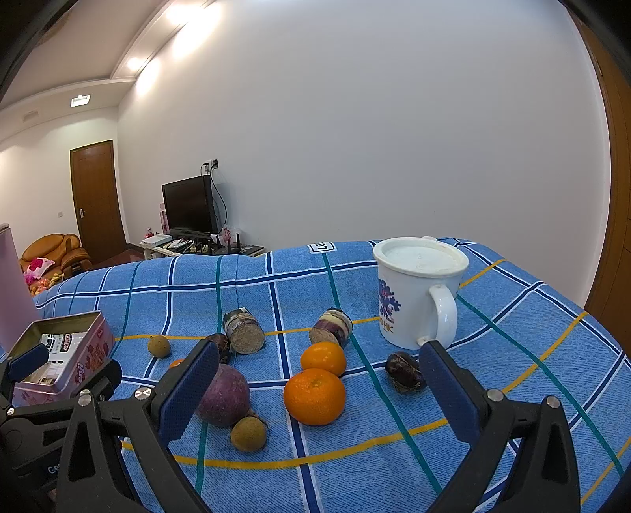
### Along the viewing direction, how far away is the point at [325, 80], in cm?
97.7 centimeters

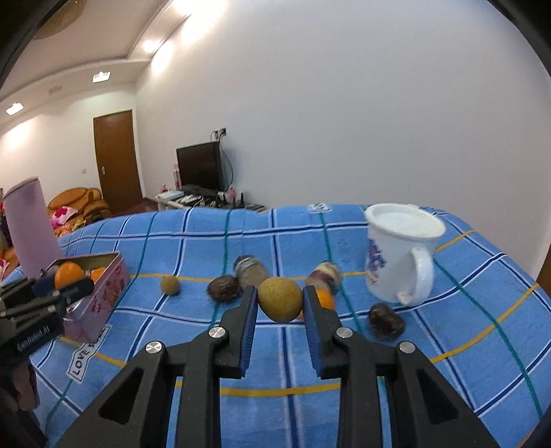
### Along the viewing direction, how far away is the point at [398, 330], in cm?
15.8 centimeters

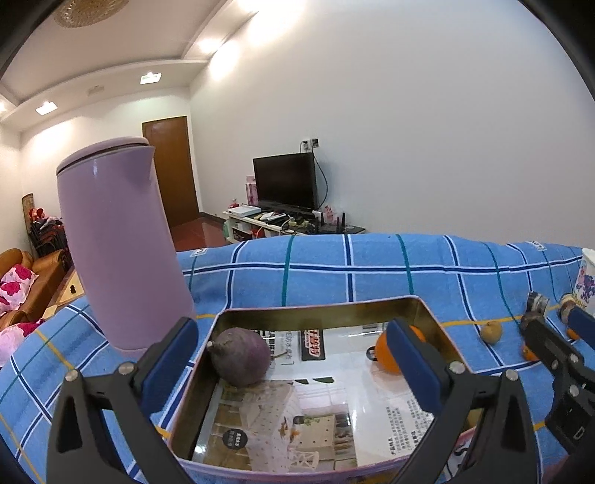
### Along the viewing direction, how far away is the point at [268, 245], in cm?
31.9 centimeters

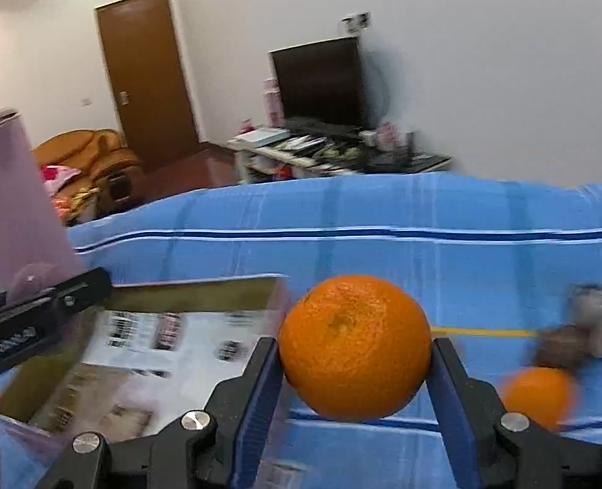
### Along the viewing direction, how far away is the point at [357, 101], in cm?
162.3 centimeters

